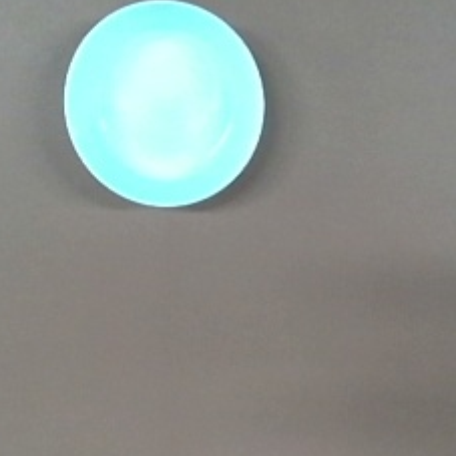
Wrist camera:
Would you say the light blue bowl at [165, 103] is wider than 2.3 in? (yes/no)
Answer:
yes
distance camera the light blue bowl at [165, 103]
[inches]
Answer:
20 in
